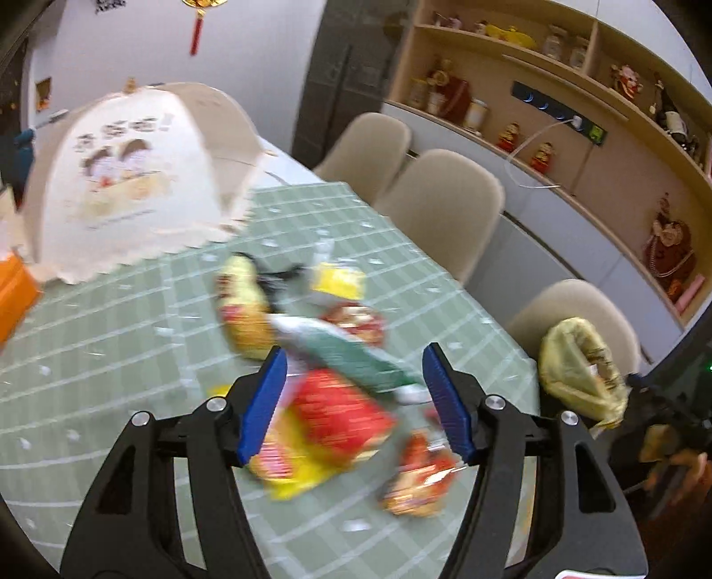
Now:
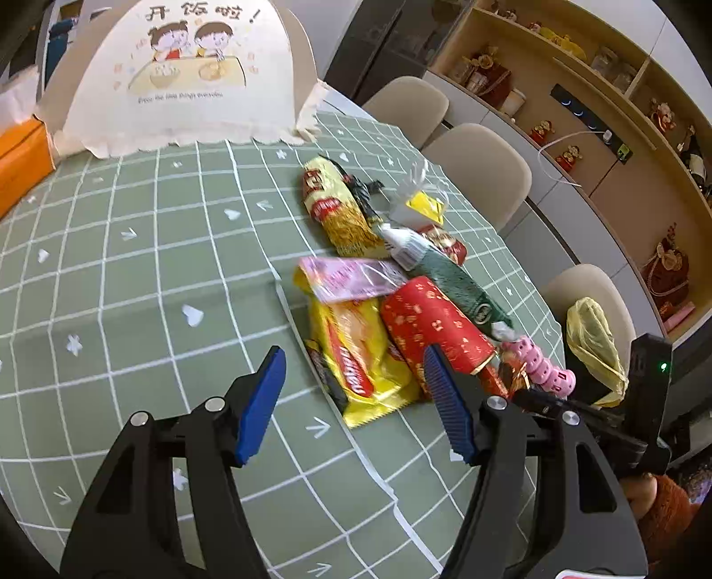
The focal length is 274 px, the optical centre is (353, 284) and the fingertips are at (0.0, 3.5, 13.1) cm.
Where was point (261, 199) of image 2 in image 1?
[189, 311]
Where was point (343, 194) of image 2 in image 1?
[249, 295]
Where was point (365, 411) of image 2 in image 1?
[285, 487]
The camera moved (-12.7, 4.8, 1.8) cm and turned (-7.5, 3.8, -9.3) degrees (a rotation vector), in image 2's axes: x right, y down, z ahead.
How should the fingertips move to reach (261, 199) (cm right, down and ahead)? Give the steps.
Same point in image 1: (189, 311)
Lens distortion: too large to triangulate
Estimated depth ~ 25.6 cm
Right of the camera ~ -9.3 cm
Down from the camera ~ -8.6 cm
Offset = (right, down, depth) - fingertips = (-9.3, -8.6, 25.6) - (0.0, 3.5, 13.1) = (-9.3, -12.1, 12.5) cm
If I closed now, would that point be between the fingertips? no
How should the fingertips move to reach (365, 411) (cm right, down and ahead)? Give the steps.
Same point in image 1: (285, 487)
Lens distortion: too large to triangulate
Estimated depth ~ 17.3 cm
Right of the camera ~ 0.8 cm
Down from the camera ~ 8.7 cm
Offset = (right, down, depth) - fingertips = (0.8, 8.7, 17.3) - (0.0, 3.5, 13.1) = (0.8, 5.2, 4.2) cm
If I closed now, would that point be between the fingertips? no
